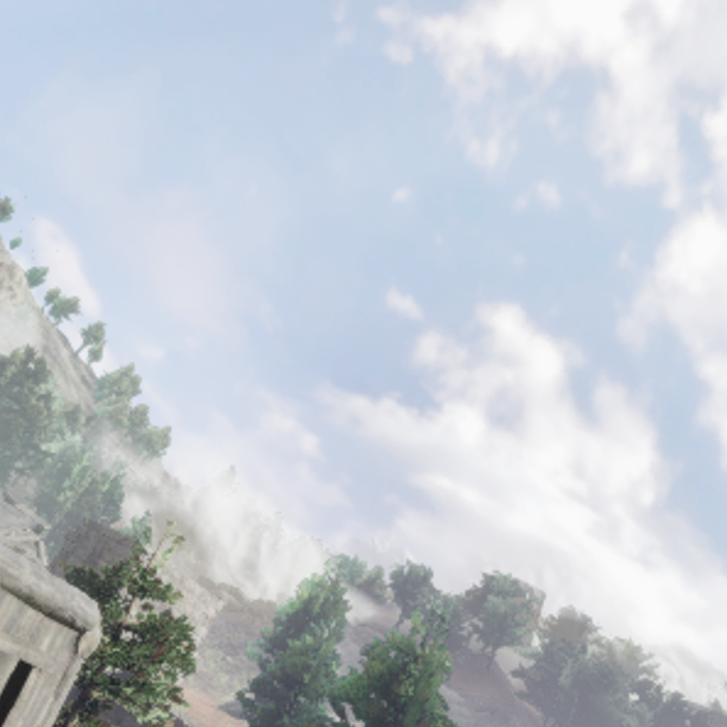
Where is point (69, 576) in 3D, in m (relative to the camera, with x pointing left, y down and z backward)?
(7.36, 5.07, -19.68)

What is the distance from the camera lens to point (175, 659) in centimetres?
1879

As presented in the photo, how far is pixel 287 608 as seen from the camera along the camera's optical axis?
48.5 metres

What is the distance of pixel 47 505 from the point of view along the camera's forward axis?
7256cm

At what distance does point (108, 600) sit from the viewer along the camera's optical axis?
769 inches

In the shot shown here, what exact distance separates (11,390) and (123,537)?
3262 centimetres

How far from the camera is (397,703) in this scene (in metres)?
29.3

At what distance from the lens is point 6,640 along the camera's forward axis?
11682 millimetres

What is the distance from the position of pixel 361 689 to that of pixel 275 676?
29.9 ft

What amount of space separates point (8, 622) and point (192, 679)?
5790 cm

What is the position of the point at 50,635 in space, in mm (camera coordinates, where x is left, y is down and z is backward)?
(4915, 4067, -12446)

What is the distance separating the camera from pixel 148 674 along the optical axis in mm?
18929

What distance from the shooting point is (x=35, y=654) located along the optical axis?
1213 cm

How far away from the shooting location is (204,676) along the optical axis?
71225mm

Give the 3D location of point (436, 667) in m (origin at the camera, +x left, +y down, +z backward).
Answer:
(-2.15, 9.78, -28.79)
